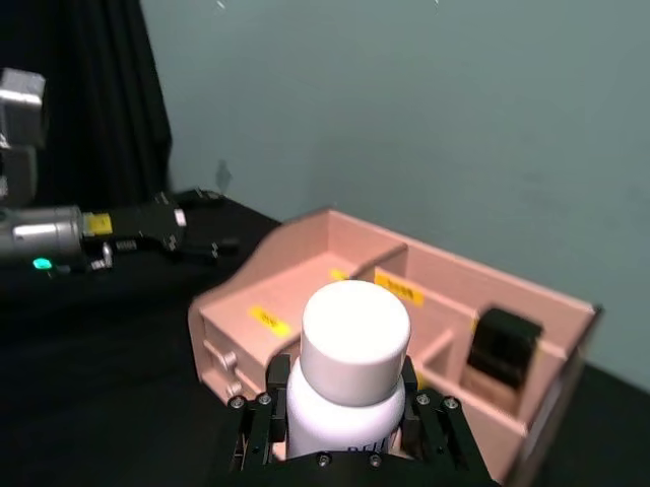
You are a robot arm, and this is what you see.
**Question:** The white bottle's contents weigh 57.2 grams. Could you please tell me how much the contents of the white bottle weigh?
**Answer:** 57.2 grams

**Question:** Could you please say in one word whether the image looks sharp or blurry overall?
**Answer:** Blurry

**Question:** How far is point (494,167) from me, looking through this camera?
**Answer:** 45.7 cm

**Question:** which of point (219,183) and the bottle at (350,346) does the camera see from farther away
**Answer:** Point (219,183)

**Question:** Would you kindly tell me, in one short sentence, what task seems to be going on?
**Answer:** A robot seems to be moving a white bottle near an organizer.

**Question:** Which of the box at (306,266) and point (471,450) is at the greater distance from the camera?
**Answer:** The box at (306,266)

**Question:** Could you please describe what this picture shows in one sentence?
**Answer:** A black gripper holds a white bottle in front of a pink compartmented organizer on a black-covered surface, with another robot arm to the left.

